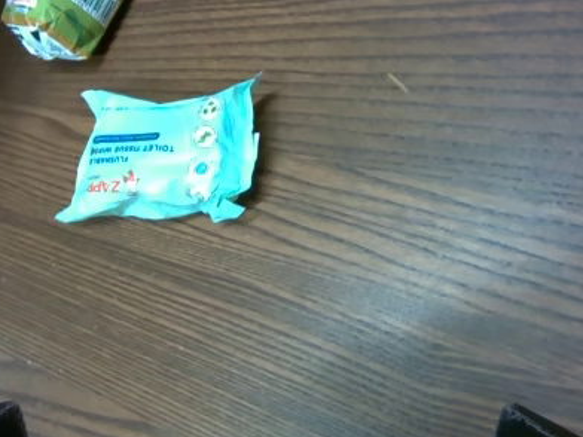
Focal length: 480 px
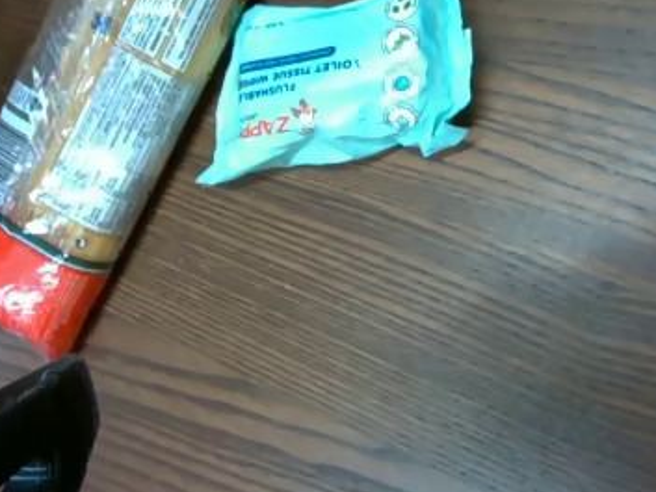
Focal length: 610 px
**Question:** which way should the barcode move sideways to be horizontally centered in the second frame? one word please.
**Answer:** right

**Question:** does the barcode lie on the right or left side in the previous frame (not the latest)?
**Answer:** left

